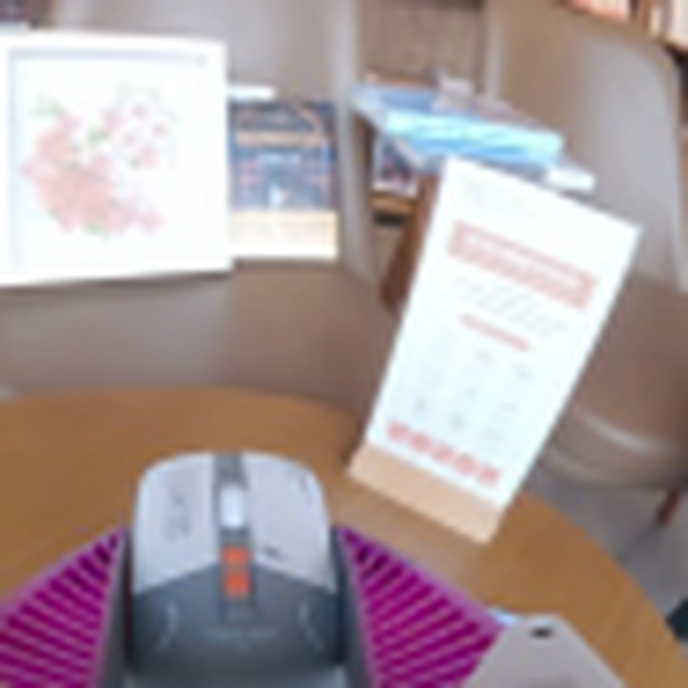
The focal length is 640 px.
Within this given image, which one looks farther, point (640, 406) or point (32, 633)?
point (640, 406)

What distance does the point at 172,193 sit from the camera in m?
0.720

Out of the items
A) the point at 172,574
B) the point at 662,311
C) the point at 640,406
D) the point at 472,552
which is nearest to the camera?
the point at 172,574

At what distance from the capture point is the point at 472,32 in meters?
1.916

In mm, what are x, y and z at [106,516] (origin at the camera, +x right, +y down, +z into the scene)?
(-133, 102, 343)

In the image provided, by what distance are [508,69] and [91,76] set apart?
607 millimetres

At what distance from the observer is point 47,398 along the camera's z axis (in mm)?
403

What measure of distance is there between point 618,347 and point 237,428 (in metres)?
0.592

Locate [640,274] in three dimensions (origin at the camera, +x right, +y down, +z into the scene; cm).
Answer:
(52.4, -10.9, 103.1)

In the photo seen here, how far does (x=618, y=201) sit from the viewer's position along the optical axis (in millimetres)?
991

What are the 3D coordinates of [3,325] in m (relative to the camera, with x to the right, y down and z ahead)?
(-0.345, -0.014, 0.591)

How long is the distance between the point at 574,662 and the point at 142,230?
0.698m

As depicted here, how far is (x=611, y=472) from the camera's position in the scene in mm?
690

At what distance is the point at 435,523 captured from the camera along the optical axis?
395 mm

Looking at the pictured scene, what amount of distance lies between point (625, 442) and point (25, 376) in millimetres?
633

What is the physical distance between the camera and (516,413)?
14.04 inches

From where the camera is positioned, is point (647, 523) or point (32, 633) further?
point (647, 523)

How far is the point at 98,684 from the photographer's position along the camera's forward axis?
0.293 feet

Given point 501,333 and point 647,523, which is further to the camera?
point 647,523

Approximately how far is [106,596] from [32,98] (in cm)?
66.1

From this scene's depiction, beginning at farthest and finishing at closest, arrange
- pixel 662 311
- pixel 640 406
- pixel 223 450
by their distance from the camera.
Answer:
1. pixel 662 311
2. pixel 640 406
3. pixel 223 450

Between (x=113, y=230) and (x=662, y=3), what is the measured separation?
9.168 ft

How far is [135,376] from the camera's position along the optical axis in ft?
1.889
